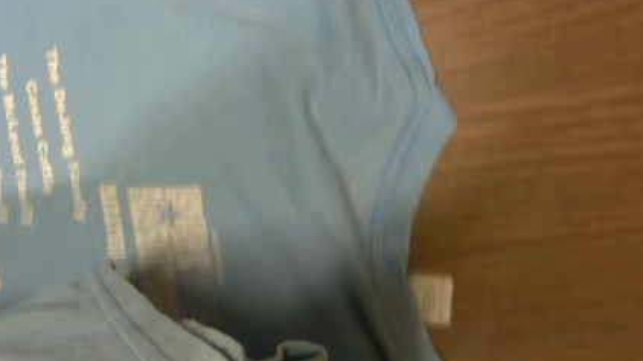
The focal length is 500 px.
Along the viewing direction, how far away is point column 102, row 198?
Depth: 30.5 cm.
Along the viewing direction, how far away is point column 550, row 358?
Depth: 27.5 cm.
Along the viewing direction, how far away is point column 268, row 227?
Depth: 29.2 cm.
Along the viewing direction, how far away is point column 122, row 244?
Depth: 30.5 cm.
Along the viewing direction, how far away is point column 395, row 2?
Depth: 27.8 cm.
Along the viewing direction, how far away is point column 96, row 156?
Depth: 30.5 cm.
